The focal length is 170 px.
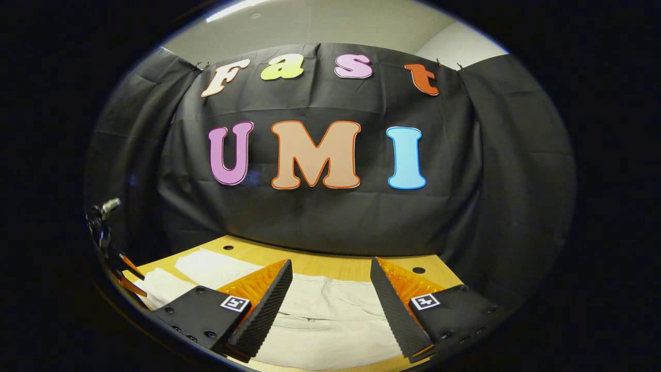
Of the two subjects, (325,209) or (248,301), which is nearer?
(248,301)

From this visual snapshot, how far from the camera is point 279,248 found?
2.249 ft

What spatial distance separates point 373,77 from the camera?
1.900 feet

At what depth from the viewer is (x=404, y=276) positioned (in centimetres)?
10.3

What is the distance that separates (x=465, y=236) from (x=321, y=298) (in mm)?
710

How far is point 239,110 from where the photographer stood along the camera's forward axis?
0.583m

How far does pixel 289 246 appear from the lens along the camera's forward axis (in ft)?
2.205

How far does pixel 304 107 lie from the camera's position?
58.3 centimetres

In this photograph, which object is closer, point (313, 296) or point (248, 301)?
point (248, 301)

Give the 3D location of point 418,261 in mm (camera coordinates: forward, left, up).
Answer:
(572, -369, -342)

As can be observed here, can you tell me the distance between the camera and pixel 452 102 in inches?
22.40

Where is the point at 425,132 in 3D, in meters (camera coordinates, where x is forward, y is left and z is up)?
(0.589, -0.405, 0.281)

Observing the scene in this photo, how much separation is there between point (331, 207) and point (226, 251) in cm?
49.6

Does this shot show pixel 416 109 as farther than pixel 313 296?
Yes

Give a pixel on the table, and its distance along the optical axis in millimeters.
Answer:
(320, 263), 583 millimeters

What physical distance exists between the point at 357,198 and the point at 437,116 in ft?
1.907

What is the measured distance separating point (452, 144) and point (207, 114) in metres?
1.207

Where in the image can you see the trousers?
[331, 325]

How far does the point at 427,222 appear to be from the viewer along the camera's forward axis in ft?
1.954
